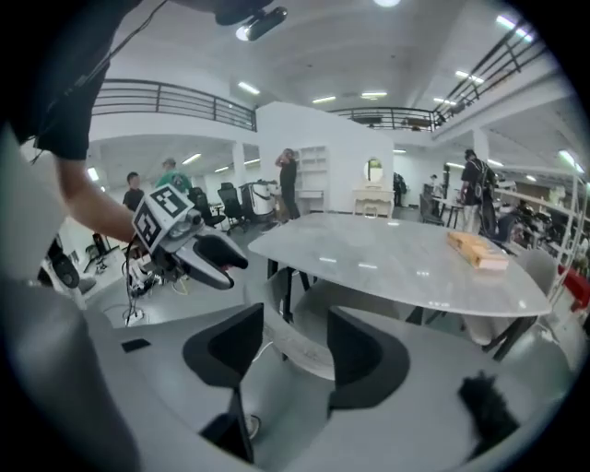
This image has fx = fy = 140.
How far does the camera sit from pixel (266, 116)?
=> About 3.48 m.
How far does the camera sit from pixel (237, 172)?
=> About 3.66 m from the camera.
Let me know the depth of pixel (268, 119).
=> Approximately 3.50 m.
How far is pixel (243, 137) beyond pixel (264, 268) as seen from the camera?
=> Close to 1.71 m.
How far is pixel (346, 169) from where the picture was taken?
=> The camera is 3.31 m from pixel (346, 169).
